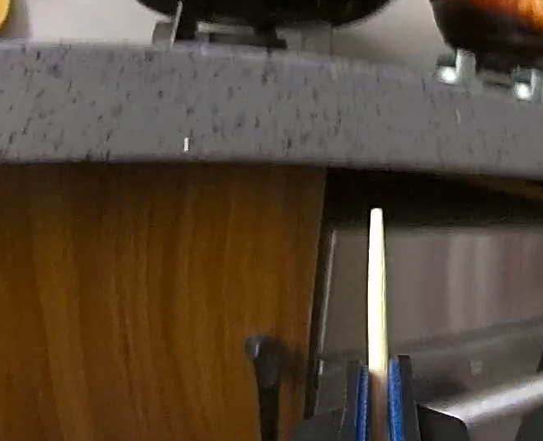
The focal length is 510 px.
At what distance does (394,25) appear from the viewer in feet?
2.759

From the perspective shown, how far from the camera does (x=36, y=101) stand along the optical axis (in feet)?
0.552

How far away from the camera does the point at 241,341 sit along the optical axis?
0.255 meters

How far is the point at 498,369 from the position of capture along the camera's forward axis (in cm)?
33.6

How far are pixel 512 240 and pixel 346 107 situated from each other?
169 millimetres

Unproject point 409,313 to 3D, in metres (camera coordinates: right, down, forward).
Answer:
(0.081, 0.055, 0.290)

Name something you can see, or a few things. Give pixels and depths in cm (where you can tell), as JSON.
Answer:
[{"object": "wooden stick", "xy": [376, 302]}, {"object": "counter", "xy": [133, 103], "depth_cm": 18.1}]

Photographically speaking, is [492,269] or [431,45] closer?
[492,269]

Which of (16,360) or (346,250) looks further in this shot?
(346,250)

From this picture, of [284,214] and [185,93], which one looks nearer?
[185,93]

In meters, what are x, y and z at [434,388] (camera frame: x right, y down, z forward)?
(0.107, 0.113, 0.315)

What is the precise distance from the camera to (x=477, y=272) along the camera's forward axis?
301 mm

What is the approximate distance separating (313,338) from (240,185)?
0.317 feet

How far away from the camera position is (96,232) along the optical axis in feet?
0.709

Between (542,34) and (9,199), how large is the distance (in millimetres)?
583

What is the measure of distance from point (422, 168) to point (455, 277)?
9.7cm

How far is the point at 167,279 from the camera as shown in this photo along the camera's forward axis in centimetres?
23.3

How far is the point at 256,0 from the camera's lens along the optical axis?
0.425 m
